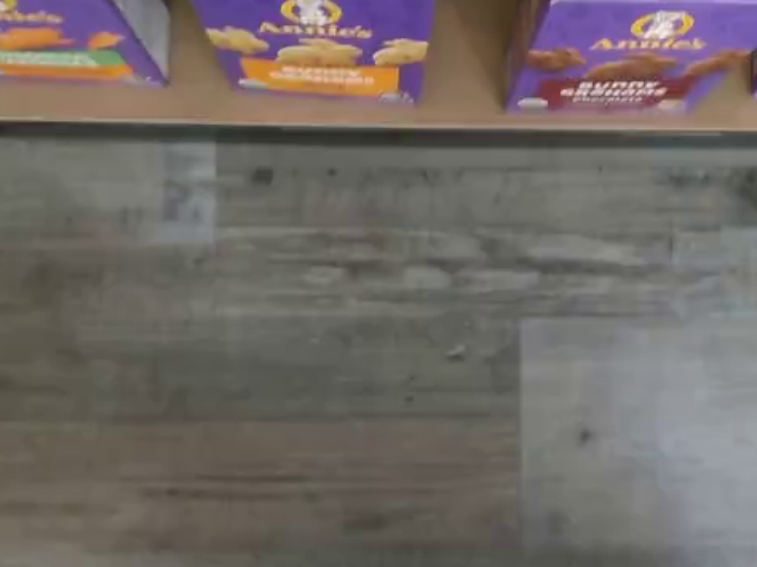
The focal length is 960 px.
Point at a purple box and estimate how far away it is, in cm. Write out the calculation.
Pixel: (315, 15)
Opposite edges: (202, 19), (433, 19)
Span in the image = 433 - 202 = 231 px
Physical span ~ 13.6 cm
Depth = focal length * physical span / span in the image = 960 * 13.6 / 231 = 56.5 cm
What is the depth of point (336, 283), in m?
0.774
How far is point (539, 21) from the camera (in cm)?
55.8
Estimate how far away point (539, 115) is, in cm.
71.5
